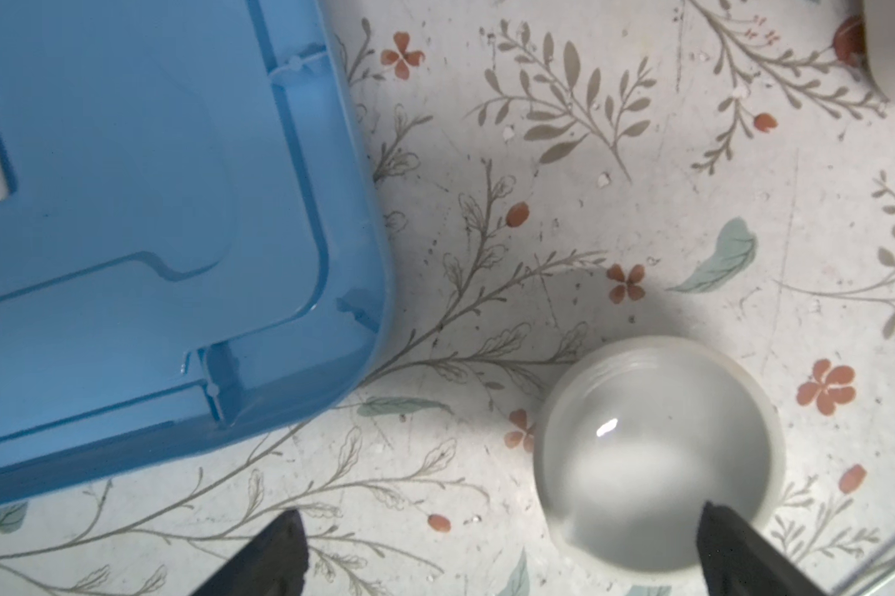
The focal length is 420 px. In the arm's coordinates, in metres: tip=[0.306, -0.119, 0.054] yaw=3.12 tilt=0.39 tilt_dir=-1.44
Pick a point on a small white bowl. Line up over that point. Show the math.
Small white bowl: at (659, 430)
Spot straight below the gripper: (507, 447)
Gap right in the picture ≈ 0.047 m
Gap up in the picture ≈ 0.007 m
Picture right, in the arm's axes = (cos(yaw), sin(yaw)) = (cos(3.12), sin(3.12)) = (-1.000, 0.022)
Picture up, in the arm's axes = (-sin(yaw), cos(yaw)) = (-0.022, -1.000)
Move = gap right · picture right + gap up · picture up = 0.047 · (-1.000, 0.022) + 0.007 · (-0.022, -1.000) = (-0.047, -0.006) m
Goal = tip + move = (0.306, -0.119) + (-0.047, -0.006) = (0.259, -0.125) m
Length of the move = √((-0.047)² + (-0.006)²) = 0.047 m
Lined up before the move (within 0.02 m)? 0.047 ≥ 0.02, so no
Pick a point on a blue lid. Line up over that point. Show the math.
Blue lid: at (125, 45)
Spot straight below the gripper: (507, 447)
Gap right in the picture ≈ -0.113 m
Gap up in the picture ≈ 0.117 m
Picture right, in the arm's axes = (cos(yaw), sin(yaw)) = (cos(3.12), sin(3.12)) = (-1.000, 0.022)
Picture up, in the arm's axes = (-sin(yaw), cos(yaw)) = (-0.022, -1.000)
Move = gap right · picture right + gap up · picture up = -0.113 · (-1.000, 0.022) + 0.117 · (-0.022, -1.000) = (0.110, -0.119) m
Goal = tip + move = (0.306, -0.119) + (0.110, -0.119) = (0.416, -0.238) m
Length of the move = √(0.110² + (-0.119)²) = 0.162 m
Lined up before the move (within 0.02 m)? 0.162 ≥ 0.02, so no
